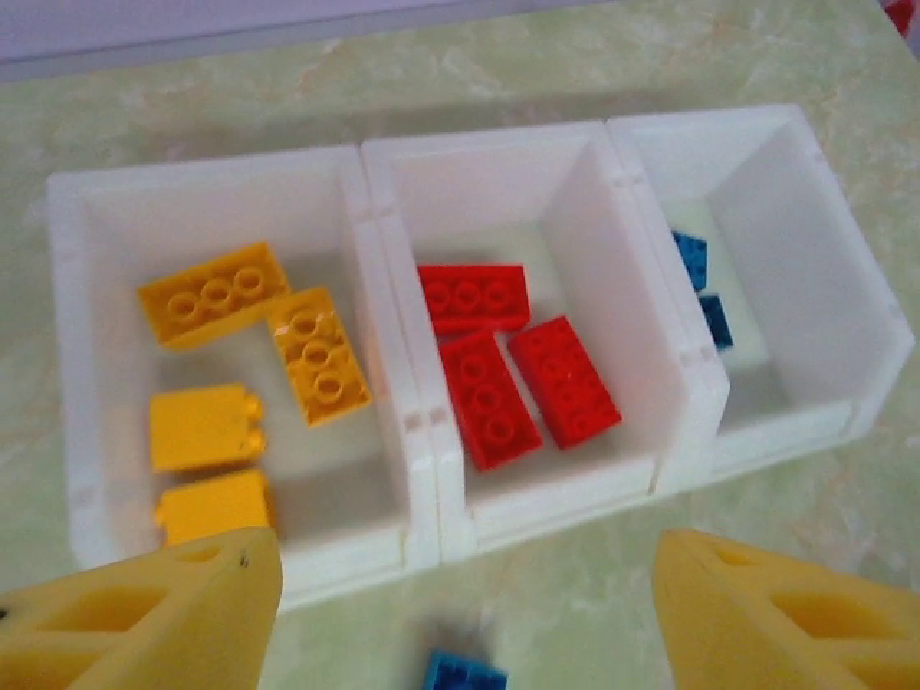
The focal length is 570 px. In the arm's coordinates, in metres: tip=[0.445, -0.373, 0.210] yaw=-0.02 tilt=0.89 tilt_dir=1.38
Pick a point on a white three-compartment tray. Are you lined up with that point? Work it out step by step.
White three-compartment tray: pixel (433, 476)
Where the gripper would land if lowered straight down: (392, 543)
Offset right in the picture ≈ 0.012 m
Offset up in the picture ≈ 0.023 m
Picture right, in the arm's axes = (cos(yaw), sin(yaw)) = (cos(-0.02), sin(-0.02)) = (1.000, -0.020)
Picture up, in the arm's axes = (-sin(yaw), cos(yaw)) = (0.020, 1.000)
Move = offset right × picture right + offset up × picture up = 0.012 × (1.000, -0.020) + 0.023 × (0.020, 1.000) = (0.012, 0.023) m
Goal = tip + move = (0.445, -0.373) + (0.012, 0.023) = (0.457, -0.350) m
Length of the move = √(0.012² + 0.023²) = 0.026 m
Lined up (within 0.02 m)? 0.026 ≥ 0.02, so no
